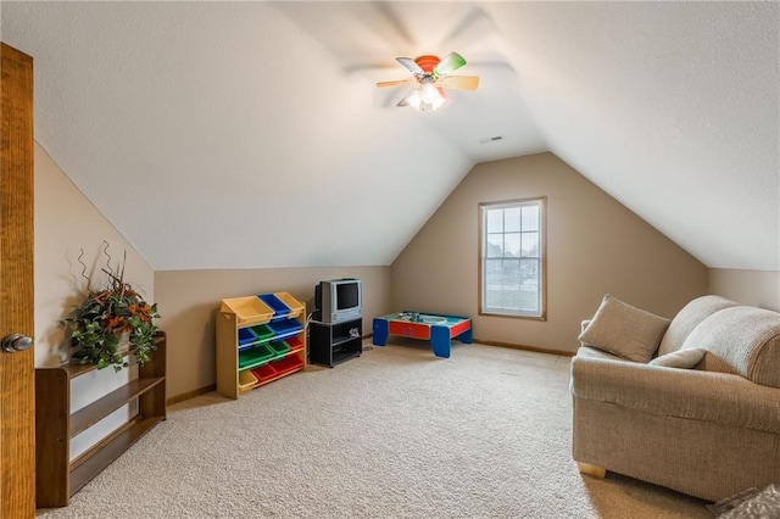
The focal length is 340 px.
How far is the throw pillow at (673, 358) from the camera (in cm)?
181.9
